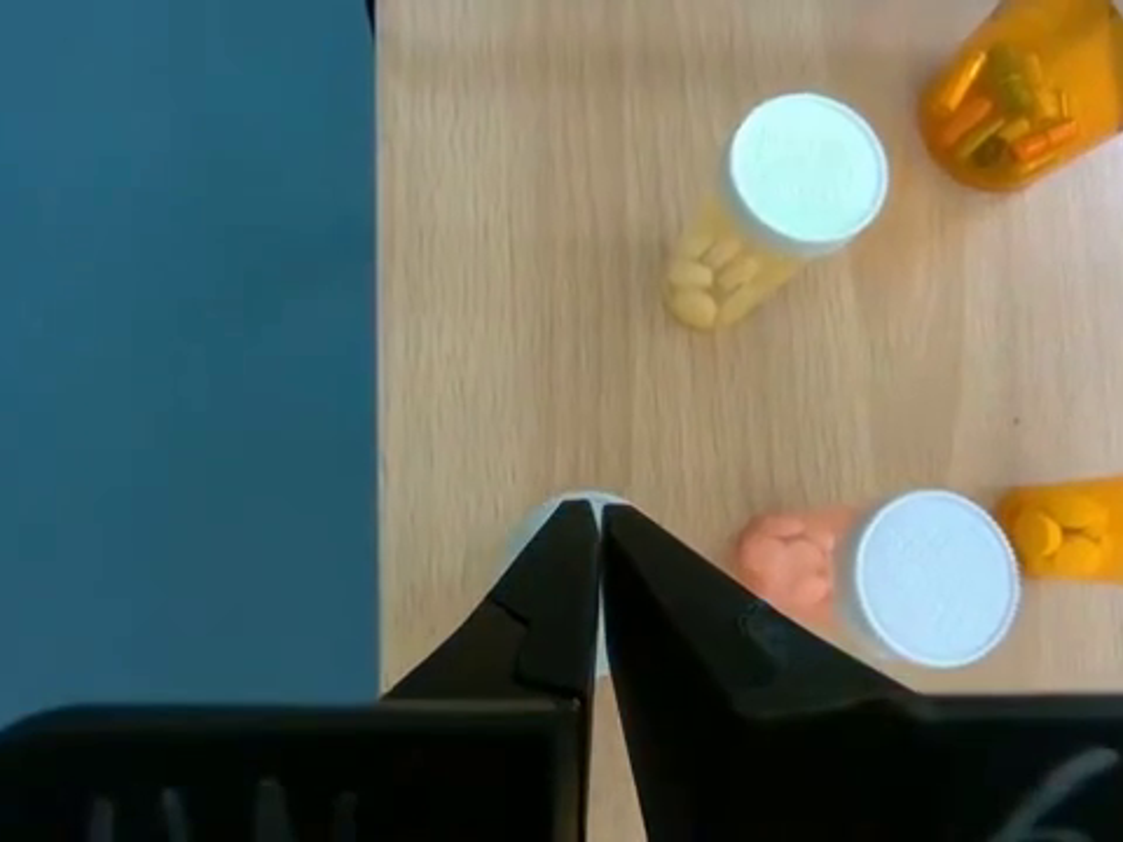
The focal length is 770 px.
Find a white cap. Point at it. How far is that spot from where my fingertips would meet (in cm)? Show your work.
Where the fingertips would meet: pixel (612, 550), depth ≈ 10.9 cm
White cap: pixel (805, 155), depth ≈ 12.5 cm
Ahead = object depth − fingertip depth = 12.5 − 10.9 = 1.6 cm
Right of the fingertips ≈ 3.3 cm
Down from the fingertips ≈ -6.2 cm
Straight-line distance = √(ahead² + right² + down²) = √(1.6² + 3.3² + (-6.2)²) = 7.2 cm
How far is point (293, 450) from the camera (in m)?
0.316
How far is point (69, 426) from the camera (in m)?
0.310
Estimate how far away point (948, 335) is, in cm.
18.8
